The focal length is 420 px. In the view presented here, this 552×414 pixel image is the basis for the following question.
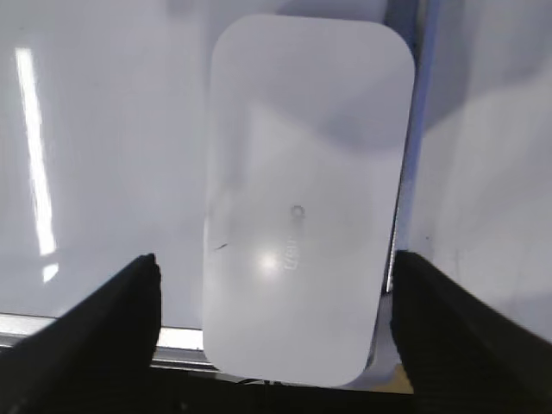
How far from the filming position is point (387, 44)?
127 millimetres

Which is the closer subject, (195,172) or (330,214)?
(330,214)

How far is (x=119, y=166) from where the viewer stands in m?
0.172

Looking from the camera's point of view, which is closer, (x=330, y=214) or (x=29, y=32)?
(x=330, y=214)

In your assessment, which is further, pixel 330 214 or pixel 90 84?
pixel 90 84

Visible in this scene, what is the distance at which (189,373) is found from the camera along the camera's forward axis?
21.5 cm

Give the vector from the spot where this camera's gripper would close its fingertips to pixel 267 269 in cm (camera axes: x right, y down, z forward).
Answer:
(-0.2, 0.1, 2.2)

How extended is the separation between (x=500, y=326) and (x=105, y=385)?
0.256 feet

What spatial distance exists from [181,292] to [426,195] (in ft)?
0.368

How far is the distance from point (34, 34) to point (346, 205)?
132mm

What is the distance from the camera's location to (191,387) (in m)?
0.221

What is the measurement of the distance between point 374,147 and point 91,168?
11.4 cm

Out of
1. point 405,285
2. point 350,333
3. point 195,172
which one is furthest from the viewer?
point 195,172

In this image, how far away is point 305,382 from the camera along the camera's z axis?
0.159 m

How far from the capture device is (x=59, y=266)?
0.186 metres

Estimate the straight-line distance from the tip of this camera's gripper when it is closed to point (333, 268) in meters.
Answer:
0.029

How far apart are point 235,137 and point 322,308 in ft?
0.216

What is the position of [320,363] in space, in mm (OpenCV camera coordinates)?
(16, 63, 156)

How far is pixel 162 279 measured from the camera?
0.184 meters

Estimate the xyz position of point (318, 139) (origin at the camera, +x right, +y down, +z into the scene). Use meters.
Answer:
(0.013, -0.016, 0.131)

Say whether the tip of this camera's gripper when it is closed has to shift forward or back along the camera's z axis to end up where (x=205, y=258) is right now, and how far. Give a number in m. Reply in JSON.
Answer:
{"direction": "forward", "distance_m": 0.022}

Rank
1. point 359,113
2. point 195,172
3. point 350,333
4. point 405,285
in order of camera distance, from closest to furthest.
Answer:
point 405,285, point 359,113, point 350,333, point 195,172

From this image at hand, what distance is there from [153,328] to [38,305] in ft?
0.360

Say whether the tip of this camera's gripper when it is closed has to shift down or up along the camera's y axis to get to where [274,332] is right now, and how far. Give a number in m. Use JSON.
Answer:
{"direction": "down", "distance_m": 0.025}

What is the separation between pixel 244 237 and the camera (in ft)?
0.459

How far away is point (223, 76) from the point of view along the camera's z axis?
131mm

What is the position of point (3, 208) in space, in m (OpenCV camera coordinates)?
(-0.116, 0.007, 0.180)
